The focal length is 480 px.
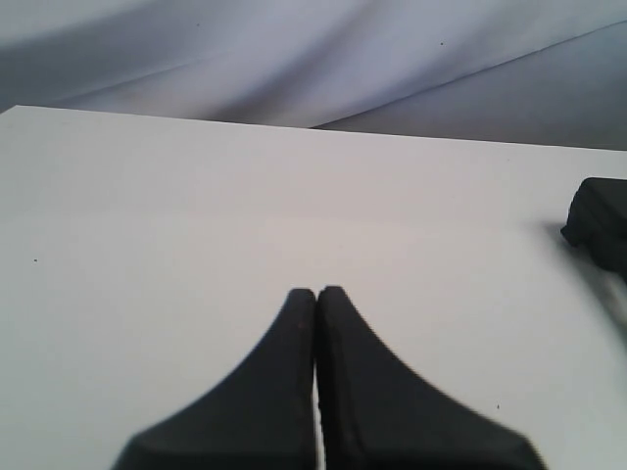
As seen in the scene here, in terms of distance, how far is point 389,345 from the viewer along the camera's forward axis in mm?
356

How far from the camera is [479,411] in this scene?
31.3cm

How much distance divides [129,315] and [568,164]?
0.554 metres

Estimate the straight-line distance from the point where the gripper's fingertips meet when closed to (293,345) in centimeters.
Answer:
3.4

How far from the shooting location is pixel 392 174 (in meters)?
0.582

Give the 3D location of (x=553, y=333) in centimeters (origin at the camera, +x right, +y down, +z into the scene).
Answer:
(18.6, 9.3, 37.5)

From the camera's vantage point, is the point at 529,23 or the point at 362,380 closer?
the point at 362,380

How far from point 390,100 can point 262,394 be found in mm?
896

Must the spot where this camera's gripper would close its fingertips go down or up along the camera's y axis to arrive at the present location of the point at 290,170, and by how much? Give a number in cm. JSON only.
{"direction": "up", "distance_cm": 8.3}

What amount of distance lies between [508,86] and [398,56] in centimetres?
21.9

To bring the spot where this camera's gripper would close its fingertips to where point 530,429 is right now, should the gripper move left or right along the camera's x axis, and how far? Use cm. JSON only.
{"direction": "right", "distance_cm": 13.5}

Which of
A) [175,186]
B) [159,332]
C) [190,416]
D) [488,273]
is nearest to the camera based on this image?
[190,416]

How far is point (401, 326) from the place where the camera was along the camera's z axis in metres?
0.373

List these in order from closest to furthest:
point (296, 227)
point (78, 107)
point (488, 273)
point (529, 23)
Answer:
point (488, 273) → point (296, 227) → point (529, 23) → point (78, 107)

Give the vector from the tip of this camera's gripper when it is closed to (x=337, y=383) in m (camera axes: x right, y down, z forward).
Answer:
(0.002, -0.005, -0.044)

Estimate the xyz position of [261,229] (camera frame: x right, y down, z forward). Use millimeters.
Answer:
(-50, 16, 473)

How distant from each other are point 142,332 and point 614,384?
0.335 m

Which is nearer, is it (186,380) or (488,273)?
(186,380)

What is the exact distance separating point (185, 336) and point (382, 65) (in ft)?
2.216

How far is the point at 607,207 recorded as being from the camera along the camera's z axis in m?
0.424

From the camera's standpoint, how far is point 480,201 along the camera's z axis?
53.8cm

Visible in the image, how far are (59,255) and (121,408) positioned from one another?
0.181 meters

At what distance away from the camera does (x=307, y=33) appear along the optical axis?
0.850 metres

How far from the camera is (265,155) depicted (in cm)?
61.1

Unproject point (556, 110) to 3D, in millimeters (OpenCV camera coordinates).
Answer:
(466, -196, 926)

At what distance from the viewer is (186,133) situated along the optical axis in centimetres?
65.4

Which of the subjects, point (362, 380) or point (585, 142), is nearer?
point (362, 380)
